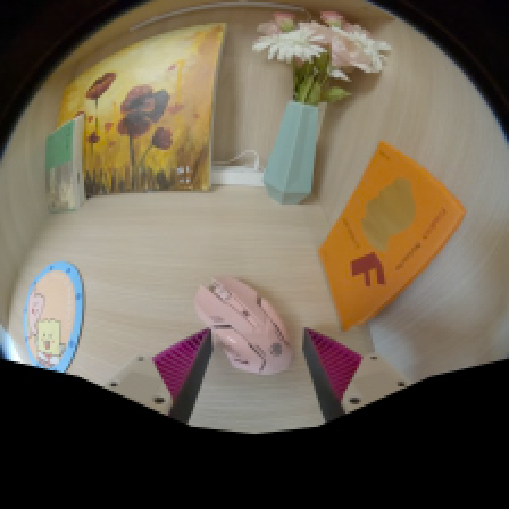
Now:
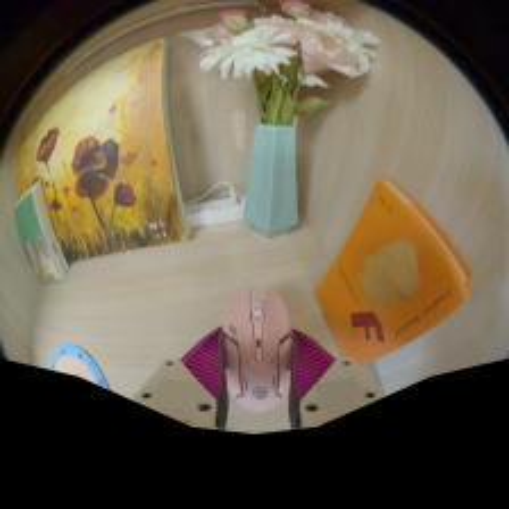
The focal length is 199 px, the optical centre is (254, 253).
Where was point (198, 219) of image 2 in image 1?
[221, 177]
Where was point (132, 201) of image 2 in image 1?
[168, 144]
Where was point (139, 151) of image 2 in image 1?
[186, 104]
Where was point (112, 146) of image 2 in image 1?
[163, 96]
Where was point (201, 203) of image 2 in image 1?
[226, 166]
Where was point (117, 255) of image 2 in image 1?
[136, 194]
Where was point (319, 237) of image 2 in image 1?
[328, 212]
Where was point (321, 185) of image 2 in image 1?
[337, 164]
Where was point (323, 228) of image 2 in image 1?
[334, 202]
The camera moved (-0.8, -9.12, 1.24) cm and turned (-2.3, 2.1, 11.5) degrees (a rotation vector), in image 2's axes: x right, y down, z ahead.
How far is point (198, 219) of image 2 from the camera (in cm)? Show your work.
In image 1: (221, 177)
Lens distortion: too large to triangulate
Depth by eye ≈ 37.5 cm
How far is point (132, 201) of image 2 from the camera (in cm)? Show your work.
In image 1: (168, 144)
Lens distortion: too large to triangulate
Depth by eye ≈ 28.2 cm
